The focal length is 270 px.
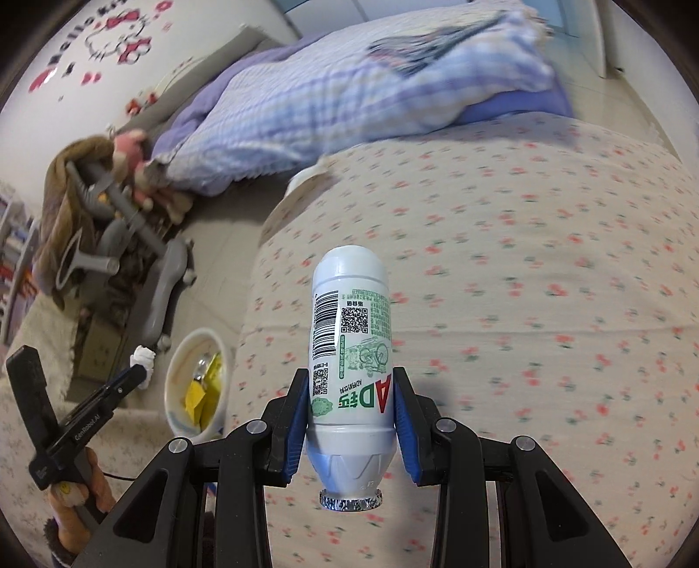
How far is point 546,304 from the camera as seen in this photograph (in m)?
0.186

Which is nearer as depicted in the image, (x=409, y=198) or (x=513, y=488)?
(x=513, y=488)

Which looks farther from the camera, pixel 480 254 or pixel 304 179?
pixel 304 179

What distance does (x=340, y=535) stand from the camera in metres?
0.175

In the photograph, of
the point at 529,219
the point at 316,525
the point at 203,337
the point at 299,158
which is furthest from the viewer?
the point at 299,158

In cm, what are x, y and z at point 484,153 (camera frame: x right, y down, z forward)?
(16.9, -19.6, 27.3)

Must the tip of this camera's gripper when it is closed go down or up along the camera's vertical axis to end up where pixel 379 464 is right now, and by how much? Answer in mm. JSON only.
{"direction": "down", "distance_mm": 21}

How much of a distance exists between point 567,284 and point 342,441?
22.7cm

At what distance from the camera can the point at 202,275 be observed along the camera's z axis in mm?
1048

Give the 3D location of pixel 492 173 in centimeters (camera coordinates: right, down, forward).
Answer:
(16.5, -15.8, 25.8)

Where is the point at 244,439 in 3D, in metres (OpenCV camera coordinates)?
(-0.031, 0.038, 0.067)

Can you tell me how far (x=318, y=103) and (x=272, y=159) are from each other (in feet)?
0.748

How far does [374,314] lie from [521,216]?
22.2 centimetres

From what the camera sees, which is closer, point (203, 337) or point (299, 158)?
point (203, 337)

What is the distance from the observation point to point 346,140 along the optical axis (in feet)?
1.381

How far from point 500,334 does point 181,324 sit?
1149 millimetres

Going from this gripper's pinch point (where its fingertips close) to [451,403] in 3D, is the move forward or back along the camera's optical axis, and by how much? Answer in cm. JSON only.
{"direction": "forward", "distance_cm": 6.4}

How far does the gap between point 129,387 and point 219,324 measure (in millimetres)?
712

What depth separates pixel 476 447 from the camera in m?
0.062

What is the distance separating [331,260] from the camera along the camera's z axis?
11.9 centimetres

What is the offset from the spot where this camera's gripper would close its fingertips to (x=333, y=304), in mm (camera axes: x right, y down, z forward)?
(-8, -38, -21)

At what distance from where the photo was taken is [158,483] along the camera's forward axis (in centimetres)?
4.5

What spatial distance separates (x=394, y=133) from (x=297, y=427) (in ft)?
1.360

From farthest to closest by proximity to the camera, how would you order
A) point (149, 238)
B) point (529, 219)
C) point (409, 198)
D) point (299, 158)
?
point (149, 238) > point (299, 158) > point (409, 198) > point (529, 219)

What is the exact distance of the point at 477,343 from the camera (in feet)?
0.663

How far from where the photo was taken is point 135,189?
3.523ft

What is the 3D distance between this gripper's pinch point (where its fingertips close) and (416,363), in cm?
10.5
